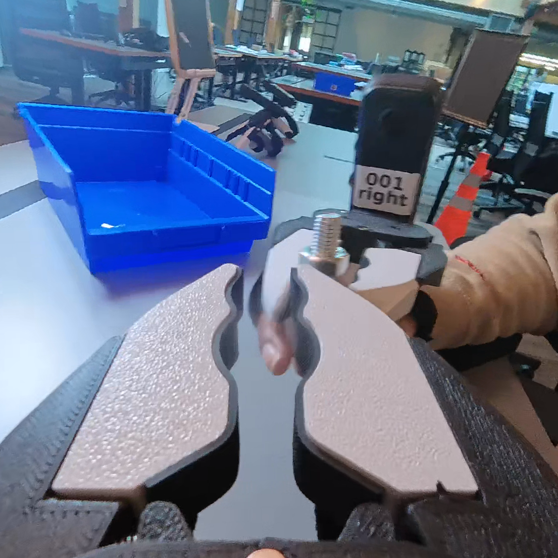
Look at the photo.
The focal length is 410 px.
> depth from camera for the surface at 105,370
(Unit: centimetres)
8.3 centimetres
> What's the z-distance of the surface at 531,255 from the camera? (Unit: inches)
15.4 inches
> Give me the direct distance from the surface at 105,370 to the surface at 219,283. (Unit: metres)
0.041 metres
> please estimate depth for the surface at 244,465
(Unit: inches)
9.7 inches
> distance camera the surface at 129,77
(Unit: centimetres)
410.9 centimetres
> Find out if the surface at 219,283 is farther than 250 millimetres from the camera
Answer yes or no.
no
